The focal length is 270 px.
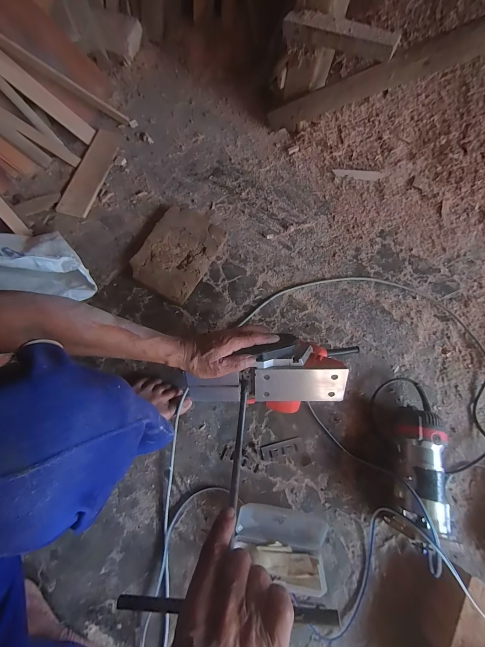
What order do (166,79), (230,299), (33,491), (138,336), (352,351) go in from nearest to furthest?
(33,491), (138,336), (352,351), (230,299), (166,79)

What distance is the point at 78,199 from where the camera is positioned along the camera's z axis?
0.708m

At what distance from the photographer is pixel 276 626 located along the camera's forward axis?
8.11 inches

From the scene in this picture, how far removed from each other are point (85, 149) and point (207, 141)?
34.5 cm

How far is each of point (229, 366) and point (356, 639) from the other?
1.627ft

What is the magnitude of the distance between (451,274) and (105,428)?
81.5cm

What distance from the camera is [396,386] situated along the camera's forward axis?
57.2cm

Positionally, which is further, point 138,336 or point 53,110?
point 53,110

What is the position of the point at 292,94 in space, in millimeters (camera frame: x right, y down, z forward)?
(134, -616, 714)

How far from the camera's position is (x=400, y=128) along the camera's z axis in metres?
0.736

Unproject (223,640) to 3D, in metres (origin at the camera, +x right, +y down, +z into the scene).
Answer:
(-0.014, 0.236, 0.197)

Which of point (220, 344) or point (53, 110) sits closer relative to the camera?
point (220, 344)

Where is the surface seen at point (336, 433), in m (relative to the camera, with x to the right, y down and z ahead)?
(0.191, 0.223, 0.541)

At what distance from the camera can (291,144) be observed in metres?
0.781

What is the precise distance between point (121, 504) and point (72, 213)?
685 mm

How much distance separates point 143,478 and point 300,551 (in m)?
0.312

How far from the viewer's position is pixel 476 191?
0.706 m

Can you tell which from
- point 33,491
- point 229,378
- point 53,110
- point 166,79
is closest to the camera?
point 33,491

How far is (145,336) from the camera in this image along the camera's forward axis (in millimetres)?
401

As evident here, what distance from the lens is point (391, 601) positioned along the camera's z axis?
1.707 ft

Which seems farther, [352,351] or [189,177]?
[189,177]

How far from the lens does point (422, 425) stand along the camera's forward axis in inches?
18.76

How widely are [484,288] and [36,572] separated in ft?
3.620
